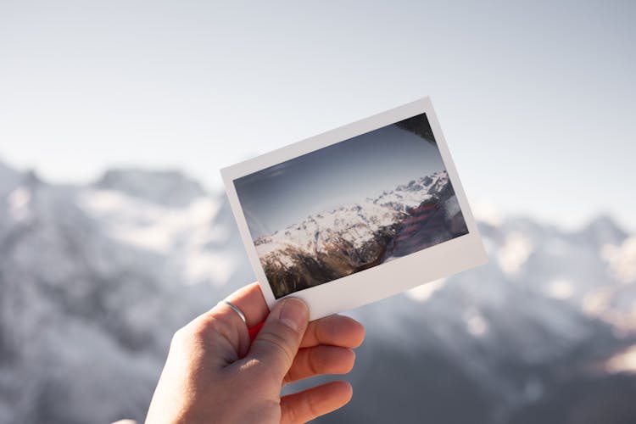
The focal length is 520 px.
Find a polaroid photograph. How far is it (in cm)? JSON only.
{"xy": [356, 212], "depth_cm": 25.9}
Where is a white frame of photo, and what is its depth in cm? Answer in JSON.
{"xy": [383, 272], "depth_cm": 25.1}
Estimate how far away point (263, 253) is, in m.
0.255
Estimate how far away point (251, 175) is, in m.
0.258
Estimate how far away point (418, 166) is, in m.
0.258
